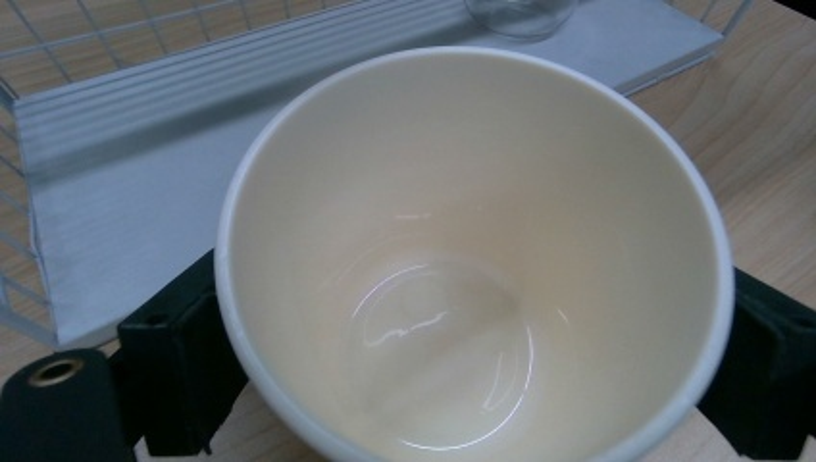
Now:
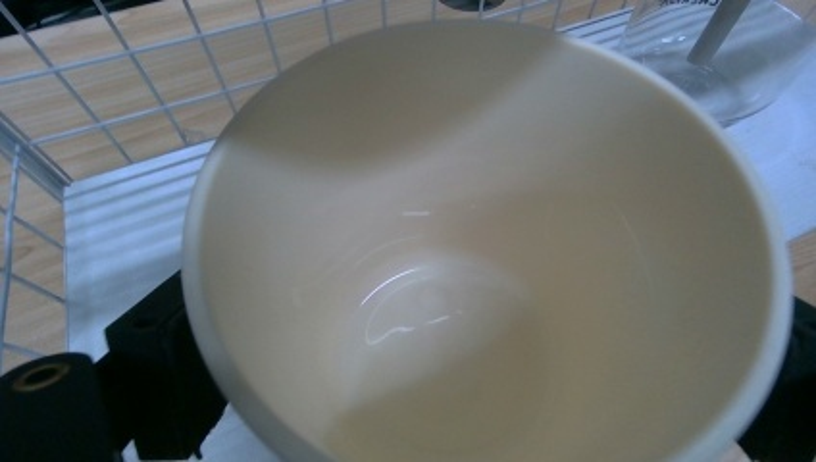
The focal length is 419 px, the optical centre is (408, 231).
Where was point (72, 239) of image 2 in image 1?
[24, 122]
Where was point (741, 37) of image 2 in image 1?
out of view
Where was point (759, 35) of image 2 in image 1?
out of view
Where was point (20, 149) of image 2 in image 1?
out of view
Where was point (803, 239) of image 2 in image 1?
hidden
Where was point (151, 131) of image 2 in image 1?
[88, 57]
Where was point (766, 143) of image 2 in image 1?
[570, 47]
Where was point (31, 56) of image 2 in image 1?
out of view
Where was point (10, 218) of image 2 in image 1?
out of view
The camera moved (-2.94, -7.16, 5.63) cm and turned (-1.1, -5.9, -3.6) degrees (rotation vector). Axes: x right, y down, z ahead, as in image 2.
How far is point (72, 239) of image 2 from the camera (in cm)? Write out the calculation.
In image 1: (24, 122)
Lens distortion: small
Corrected for the turn = (24, 122) rotated by (1.1, 5.9, 3.6) degrees = (102, 102)
Disparity in y = 102 − 239 = -137 px
Pixels from centre = 102 − 231 = -129 px
Depth = (focal length × move down − pixels from centre × move ahead) / disparity = (419 × (-7.16) − (-129) × 5.63) / (-137) = (-3000.04 − (-726.27)) / (-137) = -2273.77 / (-137) = 16.6 cm
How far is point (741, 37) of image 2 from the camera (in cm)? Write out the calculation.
In image 1: out of view, so can't triangulate
Estimated depth ≈ 15.4 cm
